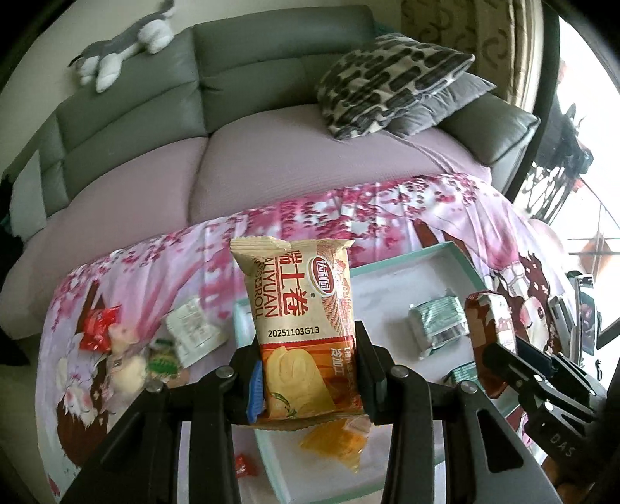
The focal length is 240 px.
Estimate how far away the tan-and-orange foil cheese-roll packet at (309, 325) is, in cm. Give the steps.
Actual size ~ 4.2 cm
Endpoints: (255, 329), (353, 323)
Size in pixels = sqrt((353 - 255)**2 + (329 - 323)**2) = 98 px
Depth = focal length * actual size / size in pixels = 240 * 4.2 / 98 = 10.3 cm
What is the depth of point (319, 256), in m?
0.109
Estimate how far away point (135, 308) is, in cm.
29.0
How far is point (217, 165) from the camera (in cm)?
51.0
